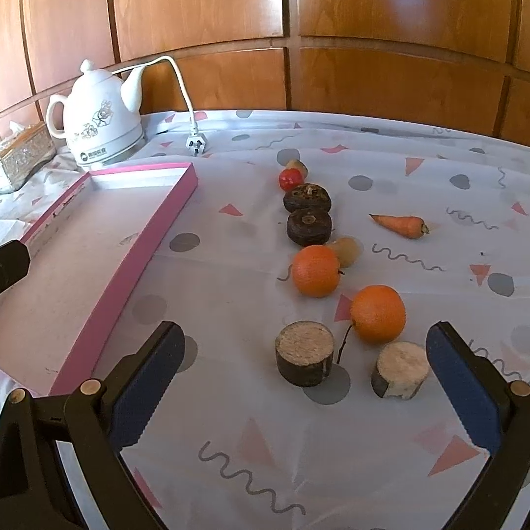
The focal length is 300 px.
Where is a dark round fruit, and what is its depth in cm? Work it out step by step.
Pixel: (306, 196)
Edge pixels: (284, 197), (329, 197)
Span in the image = 329 - 284 = 45 px
True span ≈ 4.7 cm
Distance = focal length × true span / span in the image = 300 × 4.7 / 45 = 31.3 cm
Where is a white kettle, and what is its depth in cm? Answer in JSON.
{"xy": [102, 123], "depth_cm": 39.1}
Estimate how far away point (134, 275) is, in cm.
22.5
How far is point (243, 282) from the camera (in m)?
0.238
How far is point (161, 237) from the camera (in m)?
0.273
